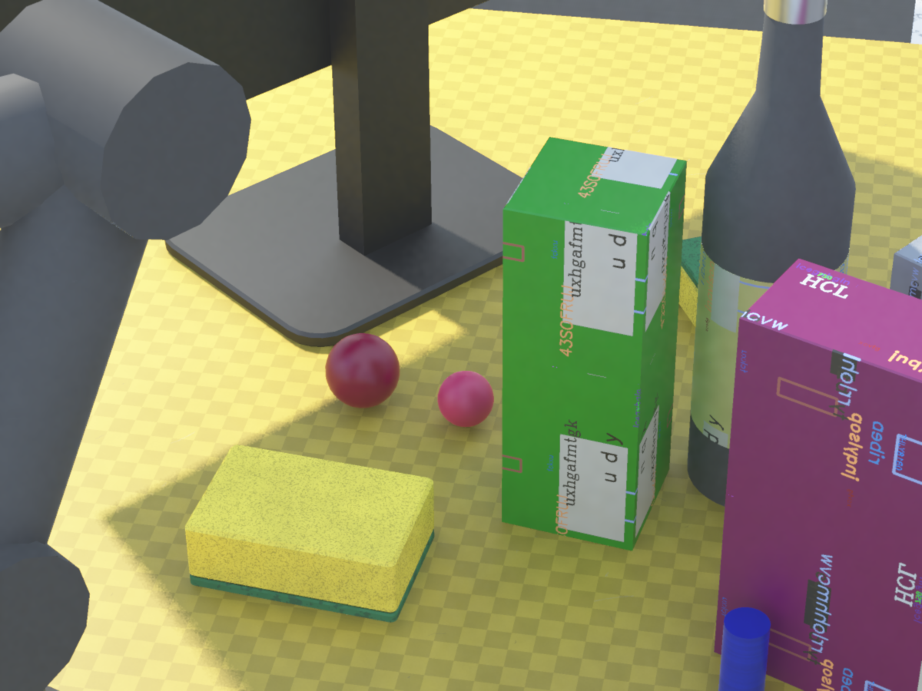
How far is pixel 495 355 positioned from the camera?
4.558 ft

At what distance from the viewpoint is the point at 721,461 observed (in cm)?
125.8

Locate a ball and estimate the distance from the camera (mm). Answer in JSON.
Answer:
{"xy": [465, 398], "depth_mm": 1312}

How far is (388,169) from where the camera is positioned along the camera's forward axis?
56.60 inches

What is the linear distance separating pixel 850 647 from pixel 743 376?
0.15 metres

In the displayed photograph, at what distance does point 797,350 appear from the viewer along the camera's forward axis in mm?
1051

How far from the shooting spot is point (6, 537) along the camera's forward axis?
38.95 inches

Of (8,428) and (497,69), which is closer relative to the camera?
(8,428)

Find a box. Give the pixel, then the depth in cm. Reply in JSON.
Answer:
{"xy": [590, 339], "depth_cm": 117.4}

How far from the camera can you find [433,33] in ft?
5.63

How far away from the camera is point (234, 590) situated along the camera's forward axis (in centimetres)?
121.7

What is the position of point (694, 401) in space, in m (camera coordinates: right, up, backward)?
(0.125, -0.030, -1.263)

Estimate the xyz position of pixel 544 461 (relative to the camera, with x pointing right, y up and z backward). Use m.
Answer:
(0.044, -0.061, -1.229)

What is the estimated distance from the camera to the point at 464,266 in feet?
4.75

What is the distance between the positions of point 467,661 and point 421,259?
0.35 metres

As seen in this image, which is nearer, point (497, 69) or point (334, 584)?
point (334, 584)

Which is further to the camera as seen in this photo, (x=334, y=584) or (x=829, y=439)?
(x=334, y=584)

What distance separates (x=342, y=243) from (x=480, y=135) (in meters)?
0.17

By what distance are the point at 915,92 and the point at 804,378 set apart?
635 mm
